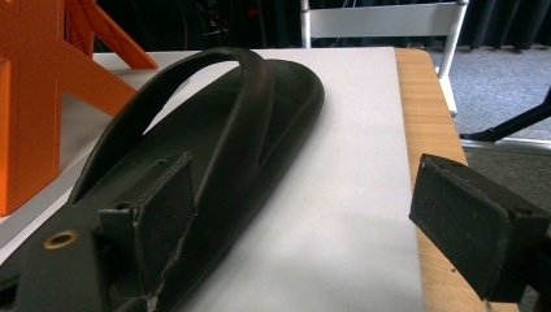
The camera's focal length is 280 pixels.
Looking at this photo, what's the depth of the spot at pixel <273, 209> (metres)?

0.170 metres

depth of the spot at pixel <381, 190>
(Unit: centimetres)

17.3 centimetres

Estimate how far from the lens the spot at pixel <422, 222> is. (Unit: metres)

0.091 metres

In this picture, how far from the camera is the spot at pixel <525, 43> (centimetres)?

169.8 centimetres

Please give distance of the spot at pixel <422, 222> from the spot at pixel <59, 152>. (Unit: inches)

8.9 inches

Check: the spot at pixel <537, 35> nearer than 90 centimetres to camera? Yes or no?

no

